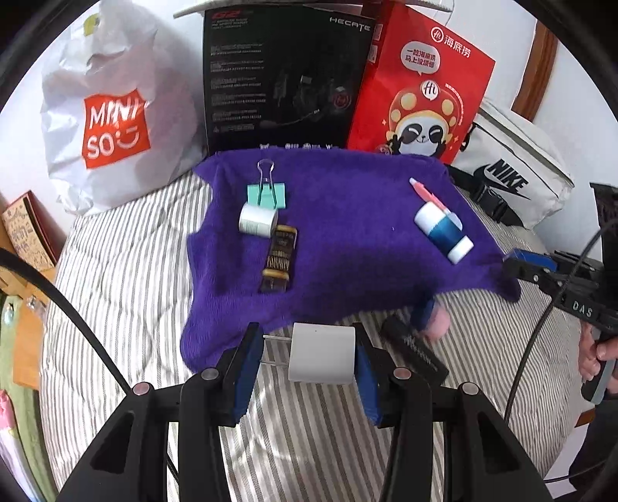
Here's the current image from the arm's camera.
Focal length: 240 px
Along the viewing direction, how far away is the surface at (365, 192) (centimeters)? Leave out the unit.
29.5

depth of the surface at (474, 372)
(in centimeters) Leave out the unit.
17.7

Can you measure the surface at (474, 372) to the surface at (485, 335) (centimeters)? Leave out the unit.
5.1

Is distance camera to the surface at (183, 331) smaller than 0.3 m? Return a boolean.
true

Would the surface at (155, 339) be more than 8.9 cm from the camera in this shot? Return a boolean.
true

